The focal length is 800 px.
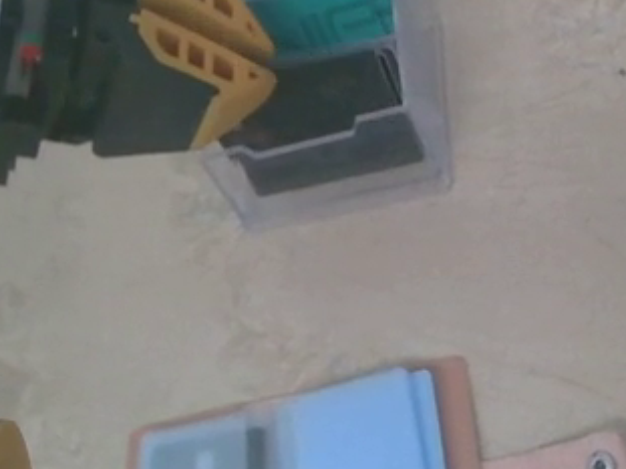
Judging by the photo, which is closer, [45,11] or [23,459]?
[23,459]

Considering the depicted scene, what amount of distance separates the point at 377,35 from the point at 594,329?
0.16 metres

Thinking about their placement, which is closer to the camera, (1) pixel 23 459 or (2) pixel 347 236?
(1) pixel 23 459

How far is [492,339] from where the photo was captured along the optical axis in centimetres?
31.5

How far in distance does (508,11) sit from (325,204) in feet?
0.42

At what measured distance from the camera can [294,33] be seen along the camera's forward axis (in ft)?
1.18

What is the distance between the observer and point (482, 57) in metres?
0.37

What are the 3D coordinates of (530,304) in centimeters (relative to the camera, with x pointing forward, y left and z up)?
(31.2, -8.7, -2.8)

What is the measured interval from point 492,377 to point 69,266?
243 mm

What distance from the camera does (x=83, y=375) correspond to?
0.41 m

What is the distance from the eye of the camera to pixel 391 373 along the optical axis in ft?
1.04

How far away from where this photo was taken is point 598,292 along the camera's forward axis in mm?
300

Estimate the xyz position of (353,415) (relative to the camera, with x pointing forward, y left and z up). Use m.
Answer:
(0.321, -0.017, -0.071)

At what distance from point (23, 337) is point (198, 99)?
0.21 m

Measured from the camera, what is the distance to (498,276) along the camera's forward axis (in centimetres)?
32.3

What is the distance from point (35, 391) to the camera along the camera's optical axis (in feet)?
1.38

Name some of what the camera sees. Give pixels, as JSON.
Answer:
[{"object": "clear tiered stand", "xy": [333, 151]}]

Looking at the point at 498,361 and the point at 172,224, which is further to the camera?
the point at 172,224
